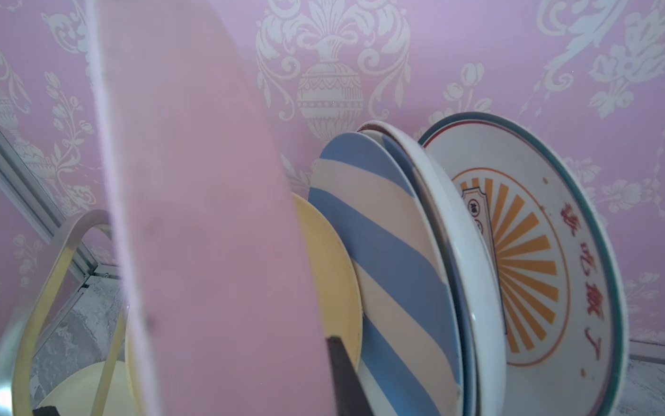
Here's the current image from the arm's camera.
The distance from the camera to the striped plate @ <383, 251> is 19.6 cm.
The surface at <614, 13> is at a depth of 28.9 cm.
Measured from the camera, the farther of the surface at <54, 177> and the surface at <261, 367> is the surface at <54, 177>.
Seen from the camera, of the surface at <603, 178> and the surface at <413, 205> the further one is the surface at <603, 178>.
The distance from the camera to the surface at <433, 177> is 15.3 cm.
